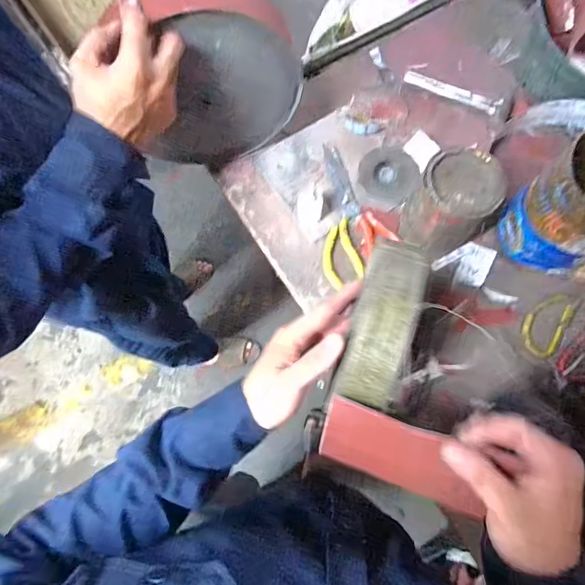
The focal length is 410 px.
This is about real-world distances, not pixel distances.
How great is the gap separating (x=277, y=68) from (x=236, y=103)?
0.246 feet

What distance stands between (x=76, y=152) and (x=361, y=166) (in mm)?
385

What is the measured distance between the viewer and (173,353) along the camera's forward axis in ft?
3.488

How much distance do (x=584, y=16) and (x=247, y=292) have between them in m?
1.218

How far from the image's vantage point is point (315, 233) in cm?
59.3

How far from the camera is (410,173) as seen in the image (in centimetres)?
61.0

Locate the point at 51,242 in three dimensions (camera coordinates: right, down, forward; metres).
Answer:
(-0.242, -0.050, 0.412)

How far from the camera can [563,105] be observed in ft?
1.991

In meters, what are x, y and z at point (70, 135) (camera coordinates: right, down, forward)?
(-0.222, -0.156, 0.410)

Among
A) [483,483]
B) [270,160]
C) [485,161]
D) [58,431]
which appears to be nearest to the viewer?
[483,483]

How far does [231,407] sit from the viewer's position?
34.1 cm

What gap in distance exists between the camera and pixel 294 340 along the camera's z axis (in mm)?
343

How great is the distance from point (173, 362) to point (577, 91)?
1032 millimetres

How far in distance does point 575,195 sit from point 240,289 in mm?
1255

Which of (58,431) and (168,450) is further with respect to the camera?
(58,431)

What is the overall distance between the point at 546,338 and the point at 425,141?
1.052ft

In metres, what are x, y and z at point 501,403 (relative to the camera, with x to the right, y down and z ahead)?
(0.270, 0.143, 0.531)

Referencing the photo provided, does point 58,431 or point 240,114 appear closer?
point 240,114

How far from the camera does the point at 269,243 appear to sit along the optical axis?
23.44 inches

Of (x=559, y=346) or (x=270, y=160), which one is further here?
(x=270, y=160)

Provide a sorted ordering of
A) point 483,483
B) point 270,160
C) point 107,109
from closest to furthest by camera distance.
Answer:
point 483,483
point 107,109
point 270,160

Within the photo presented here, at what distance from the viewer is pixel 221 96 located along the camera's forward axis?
1.755ft

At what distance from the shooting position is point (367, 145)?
0.623 metres
